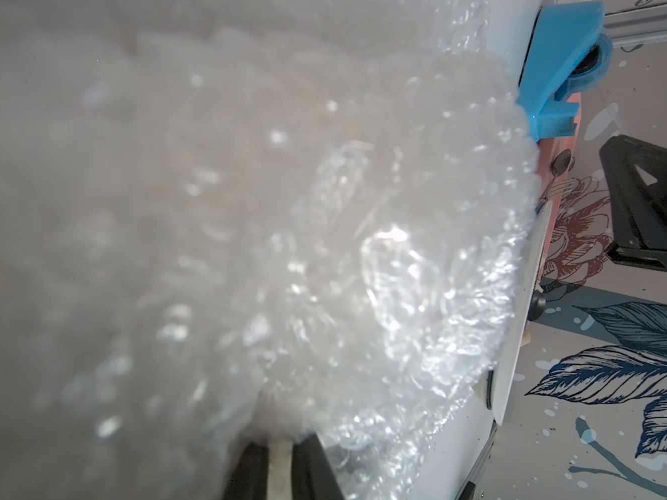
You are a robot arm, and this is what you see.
How far is pixel 665,318 from me, looking through this camera?
1. 1.343 metres 2. 0.655 metres 3. 0.319 metres 4. 2.754 metres
Answer: 2.
Quick one: depth of pixel 658,160?
1. 0.170 metres 2. 0.288 metres
Answer: 2.
Tell me the distance from the camera to pixel 366,416.
1. 0.100 metres 2. 0.064 metres
Answer: 1.
Please give distance of pixel 543,457 from pixel 665,318.
1. 0.569 metres 2. 0.322 metres
Answer: 2.
Relative to the camera, is pixel 557,185 farther off than pixel 532,460?
1. Yes 2. No
Answer: 2.
Along the viewing direction, how far away is pixel 543,457?
1. 1.054 metres 2. 0.742 metres
Answer: 2.
What is the depth value of pixel 646,333?
1. 0.423 metres 2. 0.667 metres
Answer: 2.
